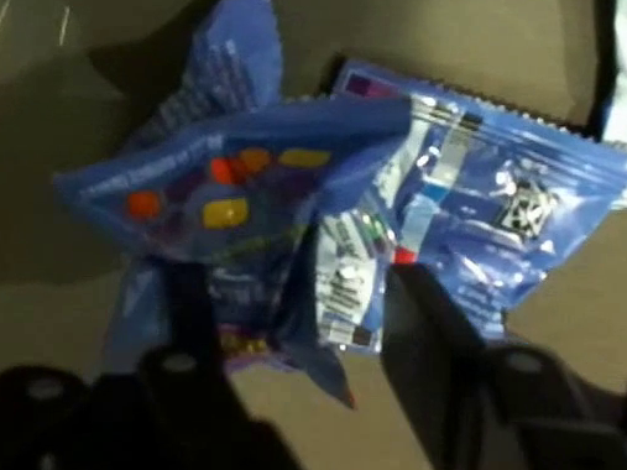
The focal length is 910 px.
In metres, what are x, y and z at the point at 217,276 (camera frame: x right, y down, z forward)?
(-0.019, 0.008, 0.175)

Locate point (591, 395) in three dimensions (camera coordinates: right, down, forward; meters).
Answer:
(0.039, 0.023, 0.141)

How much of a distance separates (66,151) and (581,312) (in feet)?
0.486

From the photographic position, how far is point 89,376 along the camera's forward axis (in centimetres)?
25.6

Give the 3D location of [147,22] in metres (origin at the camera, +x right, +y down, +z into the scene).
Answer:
(-0.038, -0.049, 0.206)

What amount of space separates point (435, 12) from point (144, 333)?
103 mm

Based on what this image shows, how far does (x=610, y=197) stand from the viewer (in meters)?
0.230

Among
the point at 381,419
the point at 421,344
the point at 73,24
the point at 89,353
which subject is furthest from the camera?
the point at 381,419

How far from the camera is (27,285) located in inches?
9.33

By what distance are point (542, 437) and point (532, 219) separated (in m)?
0.127

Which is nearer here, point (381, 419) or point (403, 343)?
point (403, 343)

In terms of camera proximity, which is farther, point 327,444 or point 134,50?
point 327,444

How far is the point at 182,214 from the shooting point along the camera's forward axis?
17.2cm

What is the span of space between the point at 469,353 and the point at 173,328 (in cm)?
4.4

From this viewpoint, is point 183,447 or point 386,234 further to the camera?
point 386,234

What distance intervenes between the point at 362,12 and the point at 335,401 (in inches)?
4.56

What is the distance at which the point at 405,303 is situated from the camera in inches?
6.61

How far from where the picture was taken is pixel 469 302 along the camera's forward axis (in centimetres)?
23.7

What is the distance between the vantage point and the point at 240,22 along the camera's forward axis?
202mm

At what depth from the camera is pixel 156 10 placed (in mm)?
205

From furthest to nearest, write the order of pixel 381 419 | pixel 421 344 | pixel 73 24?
1. pixel 381 419
2. pixel 73 24
3. pixel 421 344

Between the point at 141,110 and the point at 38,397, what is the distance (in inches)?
4.60

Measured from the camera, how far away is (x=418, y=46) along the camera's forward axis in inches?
8.67
